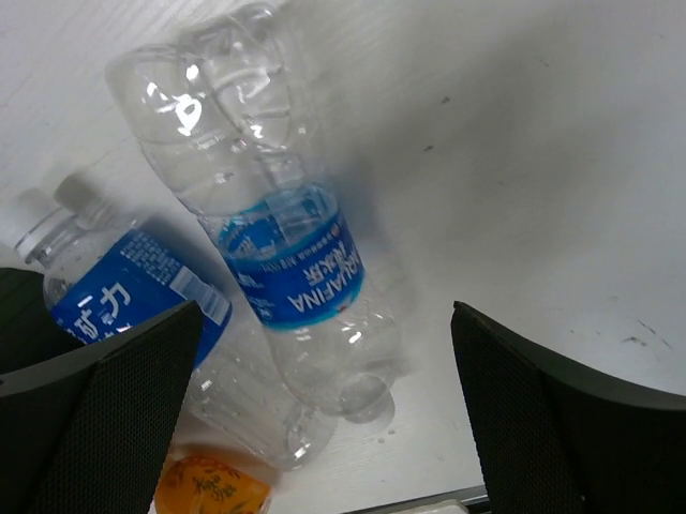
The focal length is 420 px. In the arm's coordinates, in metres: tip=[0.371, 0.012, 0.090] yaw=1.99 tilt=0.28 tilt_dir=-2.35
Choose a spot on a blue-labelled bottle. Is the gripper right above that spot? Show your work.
Blue-labelled bottle: at (208, 102)
Going straight down, the gripper lands at: (336, 261)
Gap right in the picture ≈ -0.064 m
Gap up in the picture ≈ 0.049 m
Picture right, in the arm's axes = (cos(yaw), sin(yaw)) = (cos(1.99), sin(1.99)) = (-0.407, 0.913)
Picture up, in the arm's axes = (-sin(yaw), cos(yaw)) = (-0.913, -0.407)
Move = gap right × picture right + gap up × picture up = -0.064 × (-0.407, 0.913) + 0.049 × (-0.913, -0.407) = (-0.019, -0.078) m
New position = tip + move = (0.371, 0.012) + (-0.019, -0.078) = (0.352, -0.066) m
Distance to move = √((-0.019)² + (-0.078)²) = 0.080 m
Lined up (within 0.02 m)? 0.080 ≥ 0.02, so no
